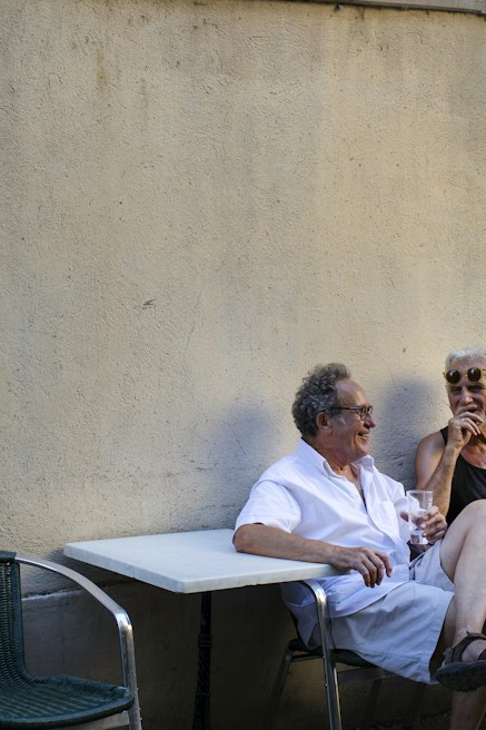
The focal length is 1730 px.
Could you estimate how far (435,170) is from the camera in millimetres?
6378

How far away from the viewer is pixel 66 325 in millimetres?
5471

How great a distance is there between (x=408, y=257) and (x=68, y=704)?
2306 mm

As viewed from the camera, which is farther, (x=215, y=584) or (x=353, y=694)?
(x=353, y=694)

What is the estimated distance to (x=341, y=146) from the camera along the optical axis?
240 inches

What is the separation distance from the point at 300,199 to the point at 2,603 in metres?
1.78

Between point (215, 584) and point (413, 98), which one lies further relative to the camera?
point (413, 98)

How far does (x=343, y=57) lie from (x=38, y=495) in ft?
6.27

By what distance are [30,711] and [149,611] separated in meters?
1.03

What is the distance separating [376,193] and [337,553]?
1.52 m

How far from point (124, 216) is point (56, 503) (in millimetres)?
942

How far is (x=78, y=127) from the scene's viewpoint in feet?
17.9

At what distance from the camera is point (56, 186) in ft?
17.8

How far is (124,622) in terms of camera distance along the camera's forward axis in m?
4.93

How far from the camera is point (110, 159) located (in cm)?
554

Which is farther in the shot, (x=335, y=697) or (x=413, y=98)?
(x=413, y=98)

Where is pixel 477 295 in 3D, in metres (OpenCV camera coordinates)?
(0.89, -0.26, 6.53)

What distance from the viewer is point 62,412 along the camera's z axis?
5.49 m

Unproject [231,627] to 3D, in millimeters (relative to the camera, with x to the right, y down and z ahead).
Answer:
(-37, 875, 5849)

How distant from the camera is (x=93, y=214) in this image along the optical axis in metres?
5.51

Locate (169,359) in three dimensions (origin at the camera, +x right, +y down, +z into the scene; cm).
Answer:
(-24, -2, 572)
